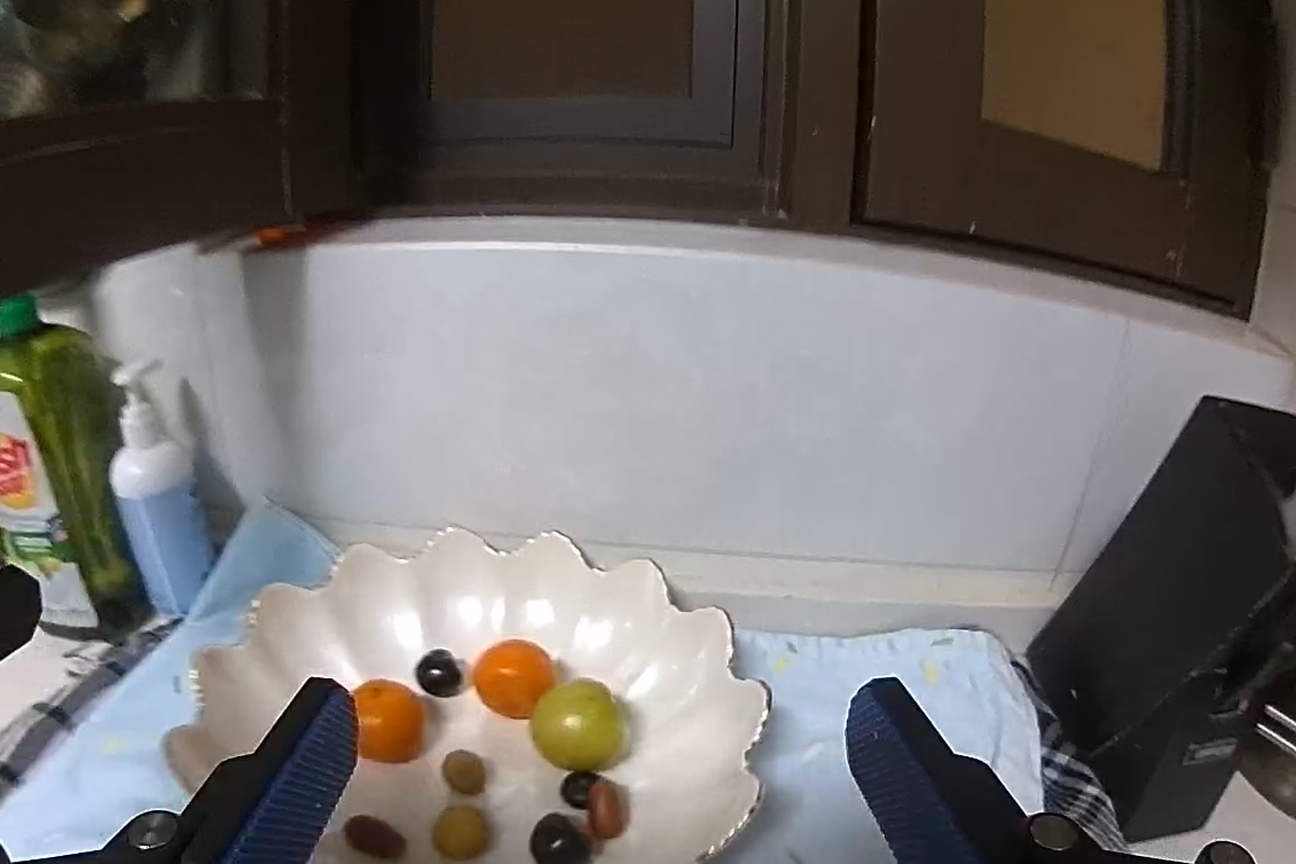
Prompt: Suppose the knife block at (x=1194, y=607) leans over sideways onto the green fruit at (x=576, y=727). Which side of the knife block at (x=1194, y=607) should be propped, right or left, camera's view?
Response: left

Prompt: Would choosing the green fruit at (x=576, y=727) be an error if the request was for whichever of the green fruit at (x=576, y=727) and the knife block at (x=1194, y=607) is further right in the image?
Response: yes

